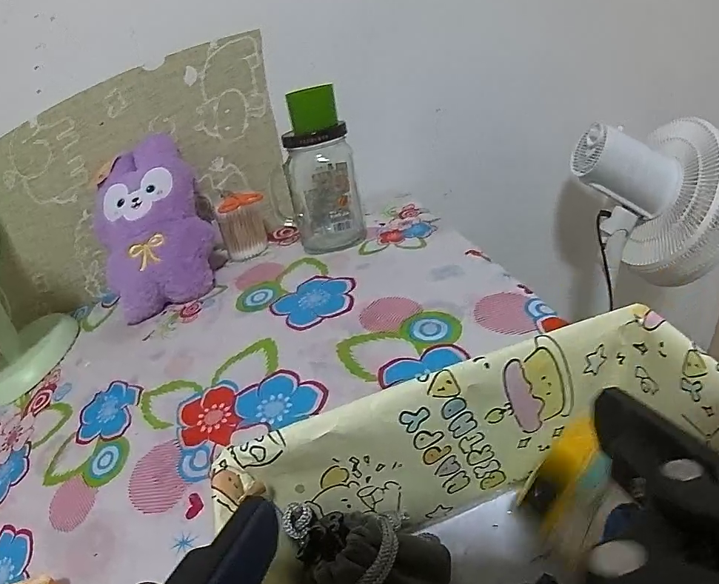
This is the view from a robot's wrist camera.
Query: what depth is the surface at <269, 283> at
In m, please.
Result: around 0.493 m
Query: Is the gap between the camera and the surface at <684, 411> smaller than 0.3 m? (yes/no)
Result: yes
Query: Could you estimate how far the surface at <373, 24> is from the camera in m?
Result: around 0.555 m
Query: What's the distance from my viewpoint to the surface at <302, 488> in m?
Result: around 0.163 m
Query: Need the closer of the surface at <152, 564> and the surface at <596, 327> to the camera.
Result: the surface at <596, 327>
Query: Can you tell how far the surface at <686, 303> is from the camera in m?
Result: around 0.975 m
